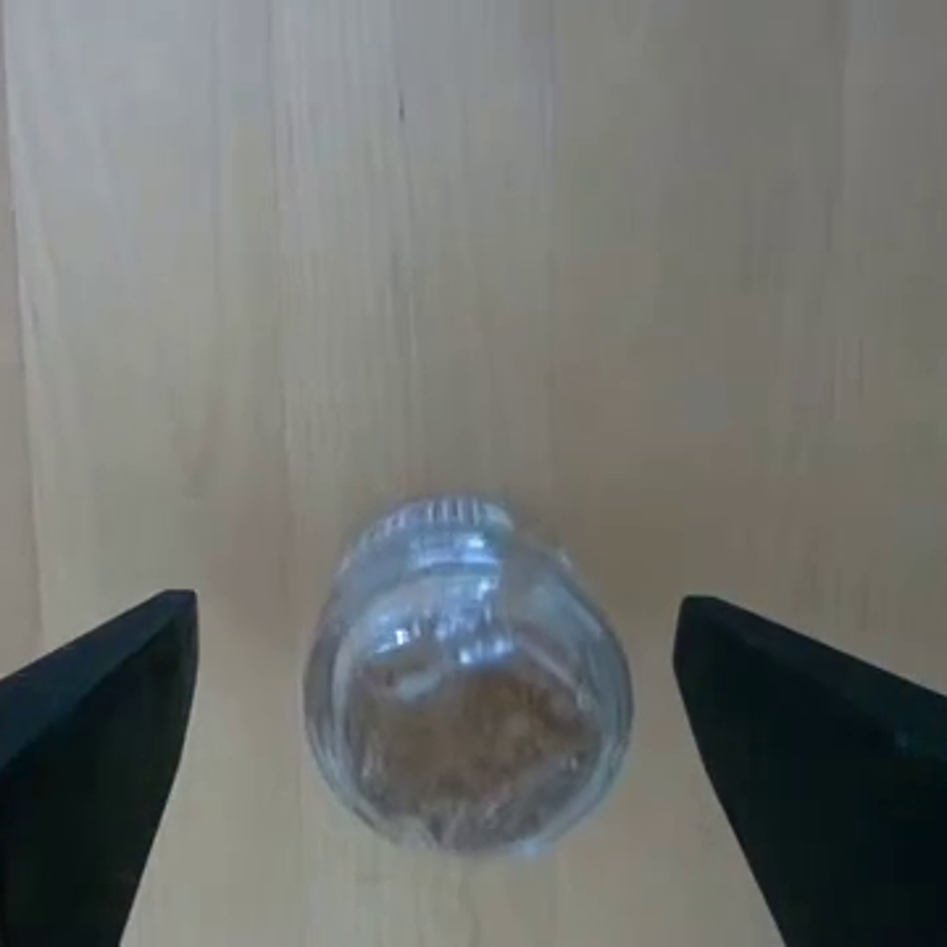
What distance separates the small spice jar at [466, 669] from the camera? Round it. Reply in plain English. The distance from the camera to the small spice jar at [466, 669] is 9 cm.
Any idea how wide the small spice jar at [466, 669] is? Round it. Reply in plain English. The small spice jar at [466, 669] has a width of 4 cm.
